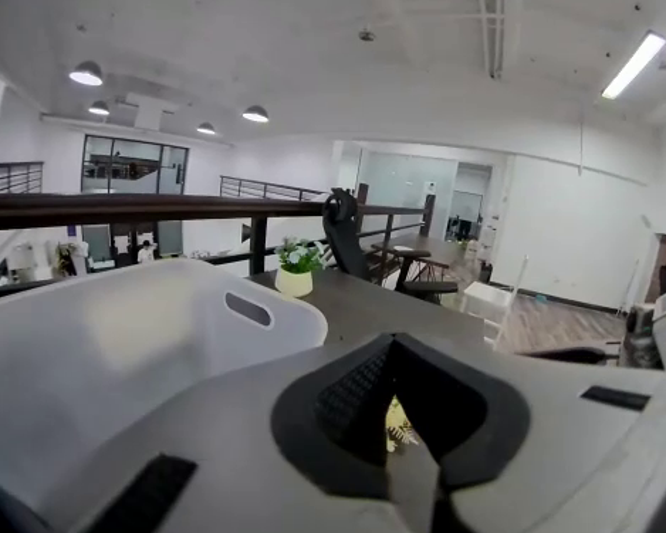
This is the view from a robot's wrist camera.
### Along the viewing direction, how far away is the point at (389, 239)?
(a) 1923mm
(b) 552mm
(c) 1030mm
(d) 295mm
(a) 1923mm

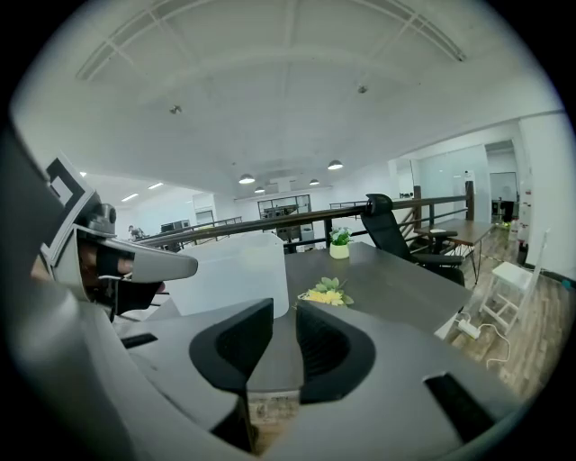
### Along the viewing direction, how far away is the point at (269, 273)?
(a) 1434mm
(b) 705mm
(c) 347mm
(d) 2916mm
(c) 347mm

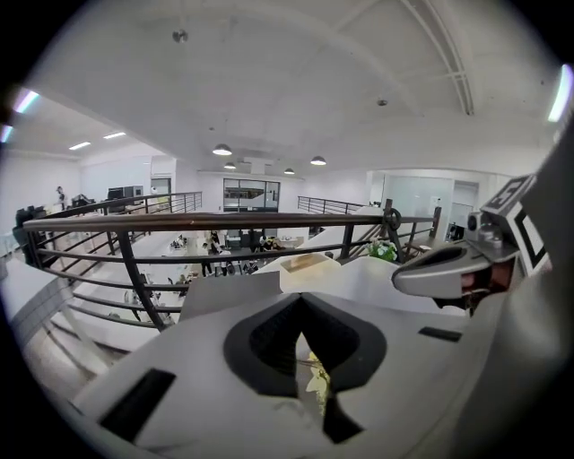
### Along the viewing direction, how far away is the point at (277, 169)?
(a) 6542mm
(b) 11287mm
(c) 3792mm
(a) 6542mm

